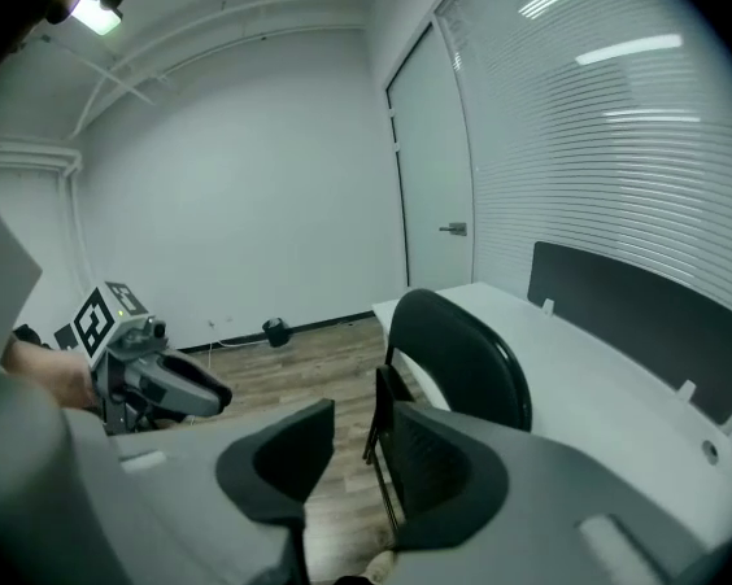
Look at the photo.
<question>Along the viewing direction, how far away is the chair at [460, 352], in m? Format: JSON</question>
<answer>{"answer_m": 0.28}</answer>
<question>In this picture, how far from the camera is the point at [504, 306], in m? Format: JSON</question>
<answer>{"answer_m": 0.67}</answer>
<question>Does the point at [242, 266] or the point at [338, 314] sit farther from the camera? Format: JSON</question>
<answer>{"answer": "point at [338, 314]"}</answer>
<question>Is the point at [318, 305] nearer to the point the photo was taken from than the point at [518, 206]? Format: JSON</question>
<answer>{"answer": false}</answer>
